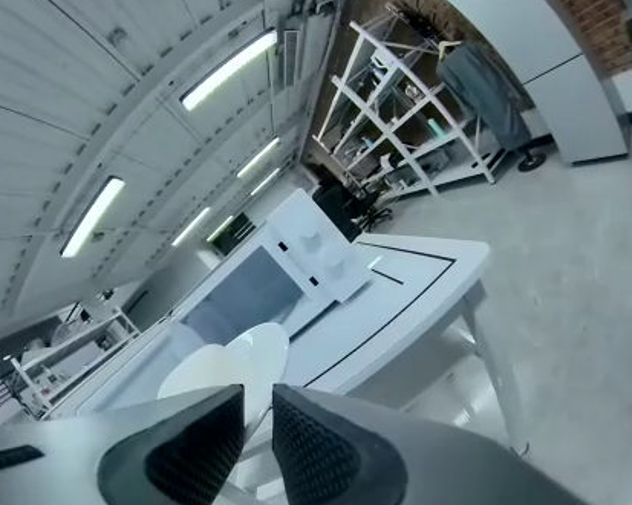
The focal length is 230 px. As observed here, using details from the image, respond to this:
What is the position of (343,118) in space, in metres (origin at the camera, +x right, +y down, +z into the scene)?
(0.561, -2.340, 3.905)

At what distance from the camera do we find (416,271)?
1.399ft

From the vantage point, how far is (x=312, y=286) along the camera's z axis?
512 mm

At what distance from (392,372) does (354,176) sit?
4.52 meters

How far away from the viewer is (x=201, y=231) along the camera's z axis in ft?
13.48

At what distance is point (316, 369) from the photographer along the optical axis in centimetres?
37.4

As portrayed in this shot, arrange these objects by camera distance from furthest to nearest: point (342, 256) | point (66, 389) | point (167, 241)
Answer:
1. point (167, 241)
2. point (66, 389)
3. point (342, 256)

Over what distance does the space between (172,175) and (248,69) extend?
1982 mm

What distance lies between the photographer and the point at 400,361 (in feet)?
1.07

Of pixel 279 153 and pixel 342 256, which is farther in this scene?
pixel 279 153

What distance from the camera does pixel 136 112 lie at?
1.51m

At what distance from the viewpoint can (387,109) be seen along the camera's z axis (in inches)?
113.61

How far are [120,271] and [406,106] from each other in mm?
5502

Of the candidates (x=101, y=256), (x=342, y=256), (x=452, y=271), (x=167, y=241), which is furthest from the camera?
(x=167, y=241)

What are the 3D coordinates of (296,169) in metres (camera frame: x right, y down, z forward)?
(-0.343, -1.617, 4.399)

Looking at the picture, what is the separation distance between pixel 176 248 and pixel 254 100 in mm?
3012

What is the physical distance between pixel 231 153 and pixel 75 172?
2.85 m

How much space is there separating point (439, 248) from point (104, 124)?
2.58 meters

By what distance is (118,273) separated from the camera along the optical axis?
3468mm

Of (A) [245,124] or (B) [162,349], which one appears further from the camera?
(A) [245,124]

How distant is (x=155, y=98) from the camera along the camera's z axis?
1769 millimetres

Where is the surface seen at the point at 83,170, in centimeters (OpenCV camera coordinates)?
(-207.8, -84.4, 140.9)

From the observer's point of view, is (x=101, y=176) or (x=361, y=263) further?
(x=101, y=176)
